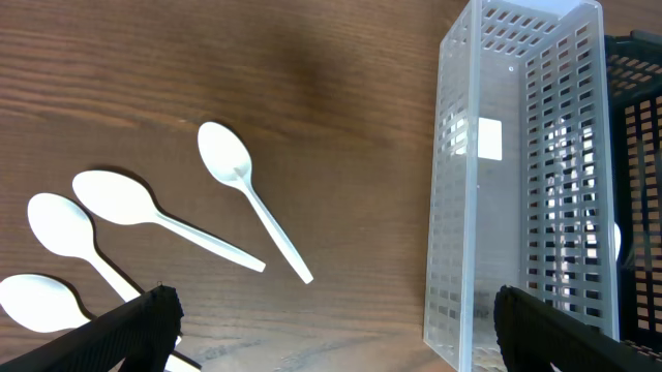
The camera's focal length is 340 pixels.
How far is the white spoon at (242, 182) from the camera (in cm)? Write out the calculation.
Physical size ~ 17.3 cm
Endpoints: (203, 124), (308, 281)
Apparent size = sqrt((308 - 203)**2 + (281 - 124)**2) = 189 px
Depth = focal length * physical size / apparent size = 340 * 17.3 / 189 = 31.1 cm
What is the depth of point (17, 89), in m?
0.286
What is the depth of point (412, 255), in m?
0.329
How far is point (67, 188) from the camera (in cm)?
28.0
